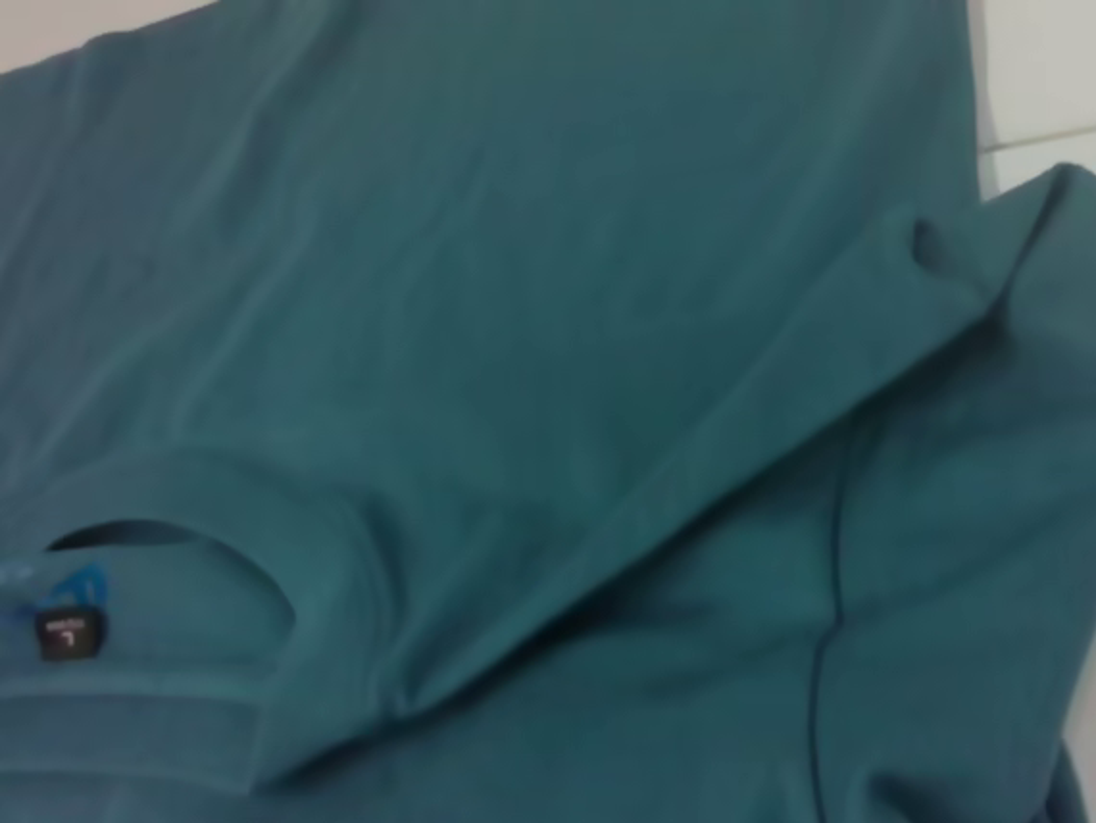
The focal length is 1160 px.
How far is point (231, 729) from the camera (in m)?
0.28
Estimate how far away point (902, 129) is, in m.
0.31
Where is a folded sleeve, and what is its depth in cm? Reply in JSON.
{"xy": [1039, 327], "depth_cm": 25.7}
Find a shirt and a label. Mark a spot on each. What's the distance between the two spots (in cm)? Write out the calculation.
Shirt: at (579, 252), depth ≈ 32.9 cm
Label: at (68, 631), depth ≈ 31.3 cm
Gap in the image plane ≈ 17.1 cm
Depth gap = 32.9 − 31.3 = 1.6 cm
Straight-line distance = √(gap in the image plane² + depth gap²) = √(17.1² + 1.6²) = 17.2 cm
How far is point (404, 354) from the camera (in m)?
0.33
